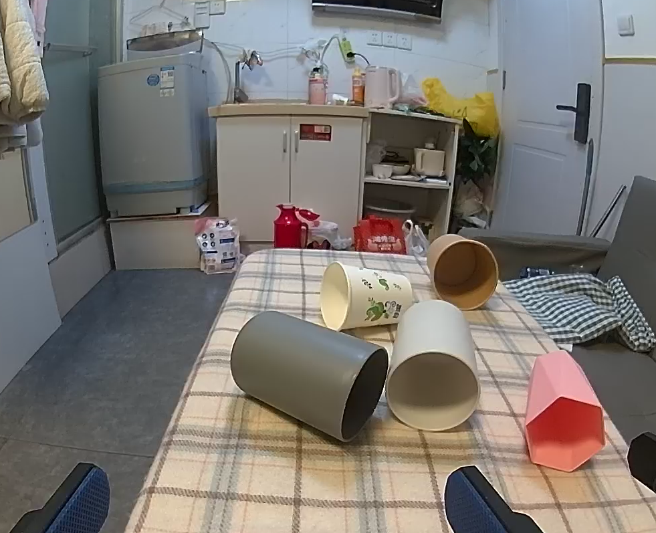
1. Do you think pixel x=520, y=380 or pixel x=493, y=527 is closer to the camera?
Pixel x=493, y=527 sits closer.
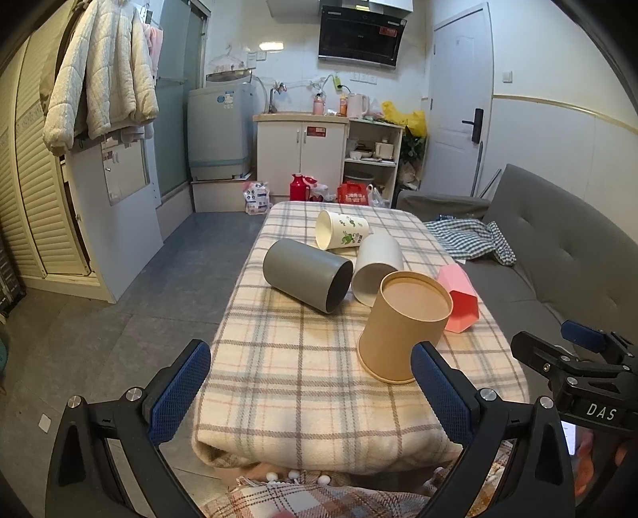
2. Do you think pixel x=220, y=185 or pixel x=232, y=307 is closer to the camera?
Pixel x=232, y=307 sits closer.
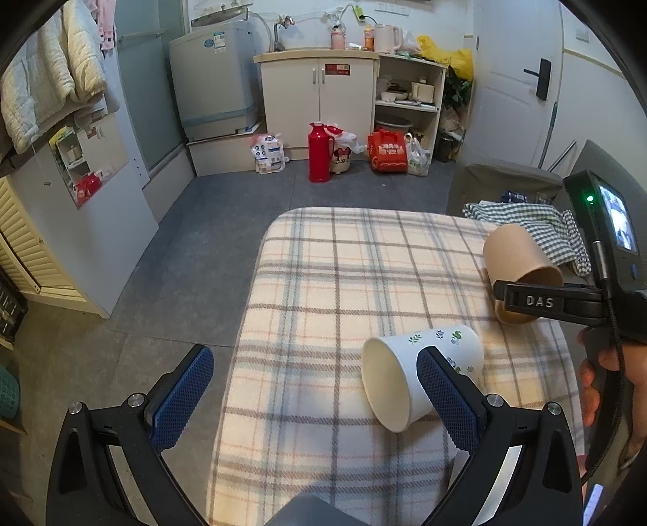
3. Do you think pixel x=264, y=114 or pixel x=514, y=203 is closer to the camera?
Pixel x=514, y=203 sits closer.
